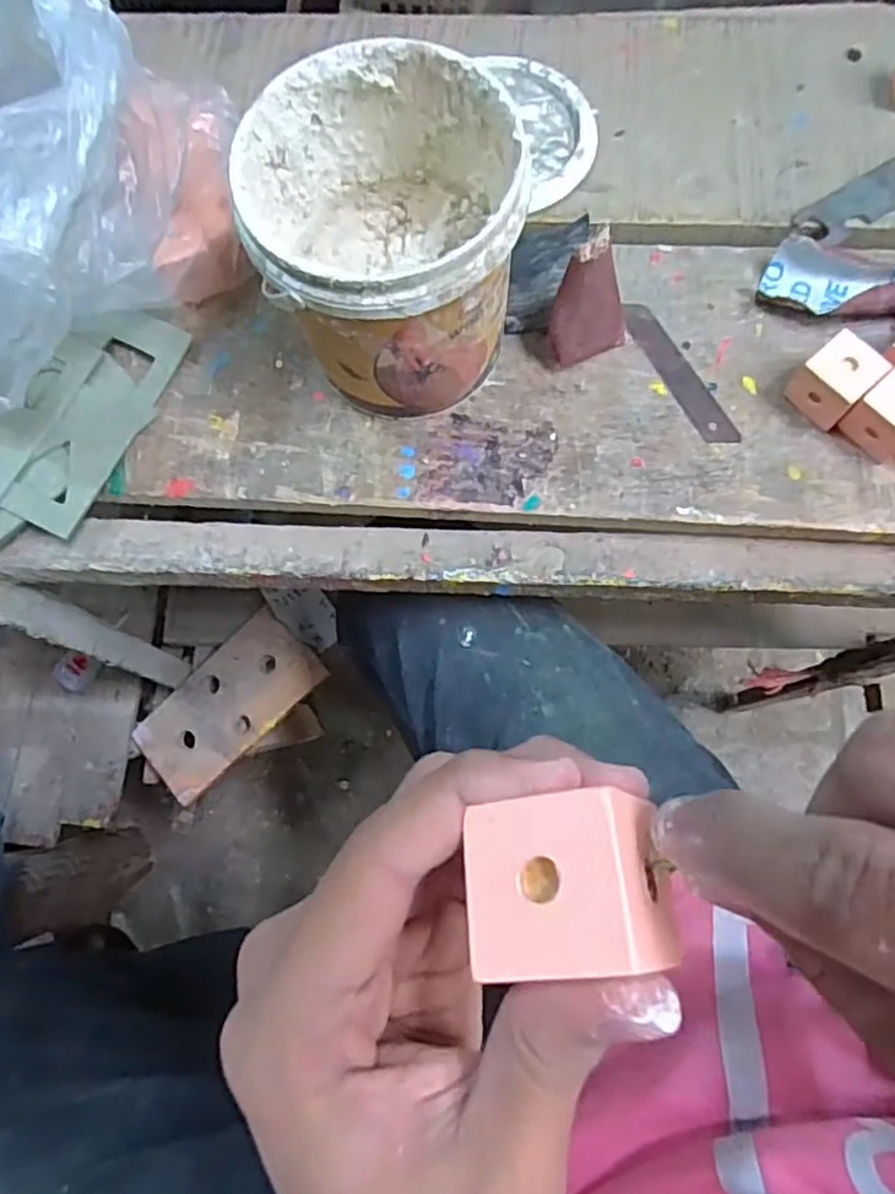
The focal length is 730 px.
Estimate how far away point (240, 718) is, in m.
0.67
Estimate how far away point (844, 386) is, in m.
0.36
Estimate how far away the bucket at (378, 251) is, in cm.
36.2
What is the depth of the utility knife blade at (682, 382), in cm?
40.2
